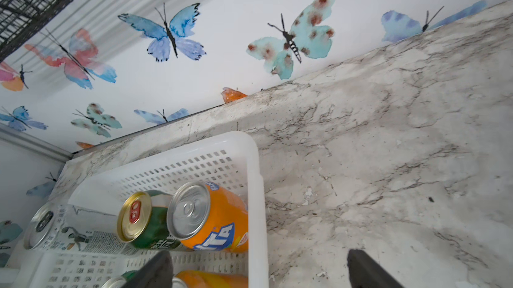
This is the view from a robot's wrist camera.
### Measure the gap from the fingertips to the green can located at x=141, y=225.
I estimate 181 mm.

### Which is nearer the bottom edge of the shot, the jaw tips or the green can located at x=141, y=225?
The jaw tips are nearer the bottom of the shot than the green can located at x=141, y=225.

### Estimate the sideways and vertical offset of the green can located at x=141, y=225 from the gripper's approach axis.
Shift 125 mm left and 84 mm down.

